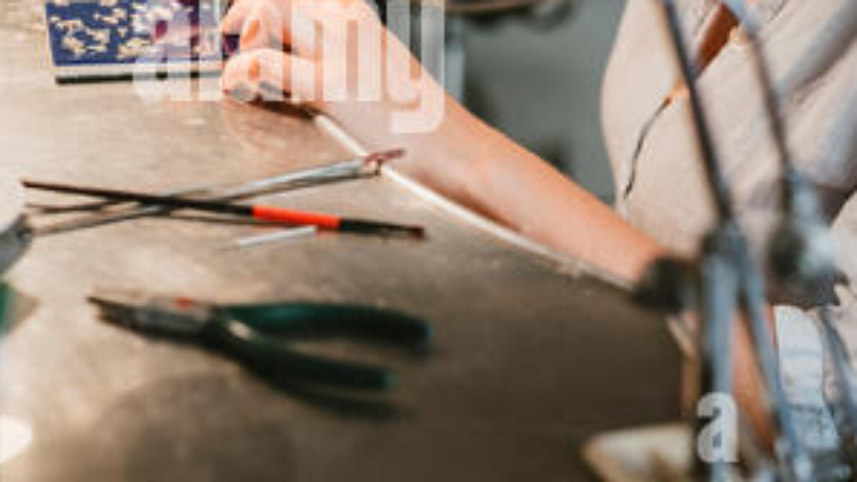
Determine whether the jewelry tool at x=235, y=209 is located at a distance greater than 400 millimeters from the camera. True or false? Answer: true
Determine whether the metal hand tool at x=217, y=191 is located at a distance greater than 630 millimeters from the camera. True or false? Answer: true
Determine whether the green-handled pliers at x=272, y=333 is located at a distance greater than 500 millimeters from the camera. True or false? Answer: true
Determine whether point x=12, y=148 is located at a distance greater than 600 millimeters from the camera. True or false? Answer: true
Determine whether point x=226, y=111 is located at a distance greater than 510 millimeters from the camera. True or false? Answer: true
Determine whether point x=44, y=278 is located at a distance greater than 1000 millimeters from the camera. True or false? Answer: false
